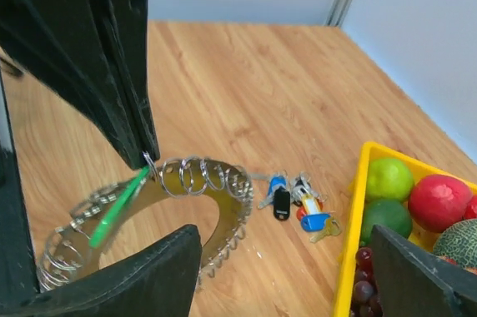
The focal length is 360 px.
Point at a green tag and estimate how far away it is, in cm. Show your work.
Location: (102, 230)
Edges: (90, 247), (147, 167)
Size in pixels = sqrt((147 - 90)^2 + (247 - 167)^2) = 98 px
Physical size: about 5.1 cm
Distance = focal length * physical size / size in pixels = 360 * 5.1 / 98 = 18.7 cm
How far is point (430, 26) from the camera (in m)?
0.731
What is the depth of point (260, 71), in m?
0.667
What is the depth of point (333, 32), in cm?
88.1
